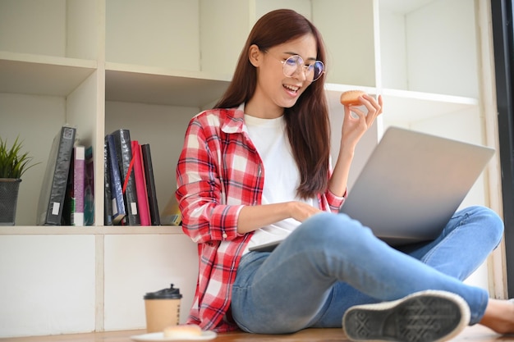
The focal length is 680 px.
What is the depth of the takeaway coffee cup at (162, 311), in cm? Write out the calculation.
Edge pixels: (162, 288), (162, 331)
Real size ≈ 7.8 cm
Size in the image = 331 - 288 = 43 px
Distance from the camera = focal length × real size / size in the image = 680 × 7.8 / 43 = 123.3 cm
